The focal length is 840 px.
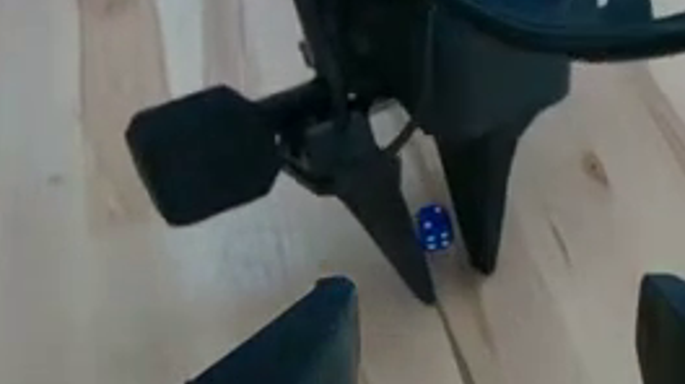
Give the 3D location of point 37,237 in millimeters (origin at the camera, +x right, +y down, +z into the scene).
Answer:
(-128, 19, 375)

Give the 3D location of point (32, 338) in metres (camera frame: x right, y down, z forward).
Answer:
(-0.120, 0.057, 0.346)

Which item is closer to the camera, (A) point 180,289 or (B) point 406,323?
(B) point 406,323

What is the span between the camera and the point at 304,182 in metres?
0.28

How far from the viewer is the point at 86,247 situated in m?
0.37

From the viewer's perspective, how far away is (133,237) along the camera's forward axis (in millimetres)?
369

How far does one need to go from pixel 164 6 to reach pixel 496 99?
270 millimetres

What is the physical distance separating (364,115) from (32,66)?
23.6 centimetres

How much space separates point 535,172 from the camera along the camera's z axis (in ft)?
1.17

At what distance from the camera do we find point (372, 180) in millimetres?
281

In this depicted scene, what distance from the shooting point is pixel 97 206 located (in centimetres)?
38.2

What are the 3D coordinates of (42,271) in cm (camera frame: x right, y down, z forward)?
(-12.2, 3.2, 36.5)

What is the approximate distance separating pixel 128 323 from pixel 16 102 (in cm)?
14.6

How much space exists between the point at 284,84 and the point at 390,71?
15.2 cm

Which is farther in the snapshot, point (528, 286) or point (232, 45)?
point (232, 45)

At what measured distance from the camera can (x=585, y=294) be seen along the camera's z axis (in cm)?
32.0

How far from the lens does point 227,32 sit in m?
0.44

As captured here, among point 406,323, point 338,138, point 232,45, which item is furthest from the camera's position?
point 232,45

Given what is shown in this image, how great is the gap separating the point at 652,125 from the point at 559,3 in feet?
0.52

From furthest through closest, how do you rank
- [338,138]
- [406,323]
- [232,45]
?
[232,45], [406,323], [338,138]

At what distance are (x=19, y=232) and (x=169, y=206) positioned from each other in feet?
0.49

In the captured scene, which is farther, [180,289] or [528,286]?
[180,289]

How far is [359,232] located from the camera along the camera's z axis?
35.3 cm
